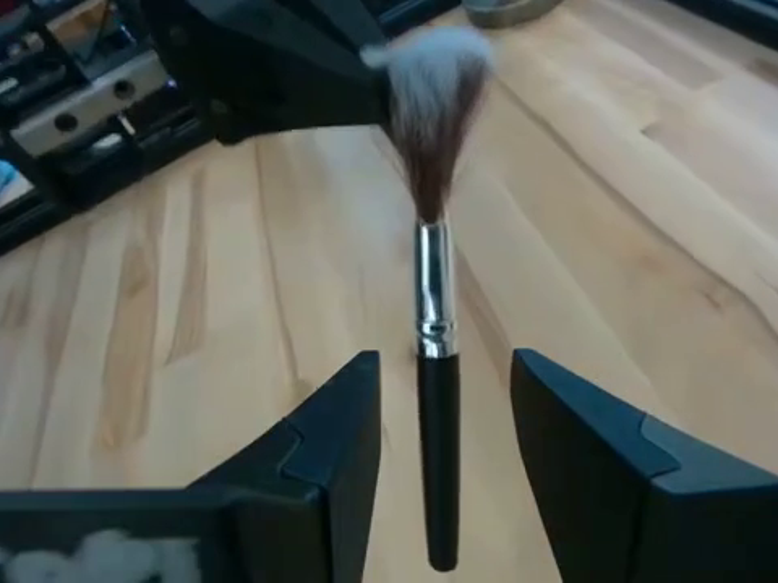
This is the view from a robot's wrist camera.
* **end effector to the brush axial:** 2.9 centimeters
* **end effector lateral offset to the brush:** Left: 0.4 centimeters
